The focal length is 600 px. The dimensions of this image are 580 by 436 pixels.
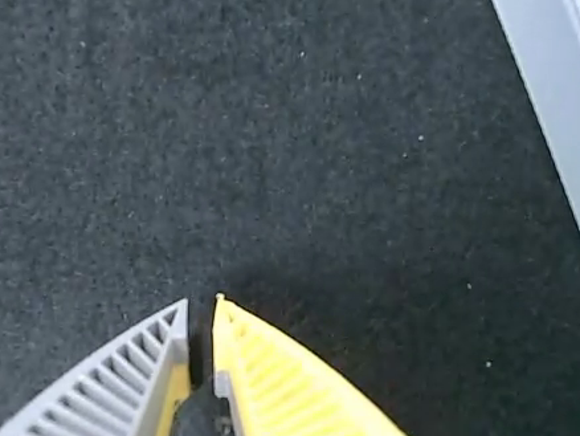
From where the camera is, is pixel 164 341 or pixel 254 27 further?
pixel 254 27

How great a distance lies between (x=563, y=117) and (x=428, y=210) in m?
0.03

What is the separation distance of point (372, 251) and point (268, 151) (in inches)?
1.26

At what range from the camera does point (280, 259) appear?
13.4cm

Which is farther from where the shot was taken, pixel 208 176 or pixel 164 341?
pixel 208 176

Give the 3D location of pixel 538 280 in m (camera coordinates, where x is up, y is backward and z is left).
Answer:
(-0.013, -0.134, -0.052)

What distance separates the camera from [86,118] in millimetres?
137

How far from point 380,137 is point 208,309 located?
54 mm

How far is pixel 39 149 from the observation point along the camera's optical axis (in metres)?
0.14

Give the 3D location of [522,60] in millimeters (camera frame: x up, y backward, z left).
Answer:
(34, -138, -50)

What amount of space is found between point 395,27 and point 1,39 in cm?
9.2

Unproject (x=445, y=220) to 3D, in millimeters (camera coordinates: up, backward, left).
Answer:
(-1, -134, -33)

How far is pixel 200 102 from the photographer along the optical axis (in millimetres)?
137

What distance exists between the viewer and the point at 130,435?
84mm

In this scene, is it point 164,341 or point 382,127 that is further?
point 382,127

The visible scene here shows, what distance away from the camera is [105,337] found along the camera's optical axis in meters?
0.13

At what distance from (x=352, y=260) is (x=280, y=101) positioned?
3.9 centimetres

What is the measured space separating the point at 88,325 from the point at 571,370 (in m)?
0.10

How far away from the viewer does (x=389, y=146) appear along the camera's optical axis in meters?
0.14

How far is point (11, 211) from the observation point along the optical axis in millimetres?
134

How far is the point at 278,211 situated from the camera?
0.14 meters
